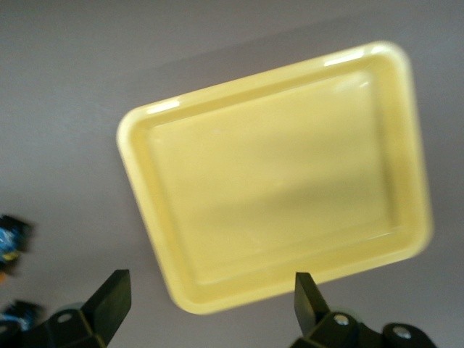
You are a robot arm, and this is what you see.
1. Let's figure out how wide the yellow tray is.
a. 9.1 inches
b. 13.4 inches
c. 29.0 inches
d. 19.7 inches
b
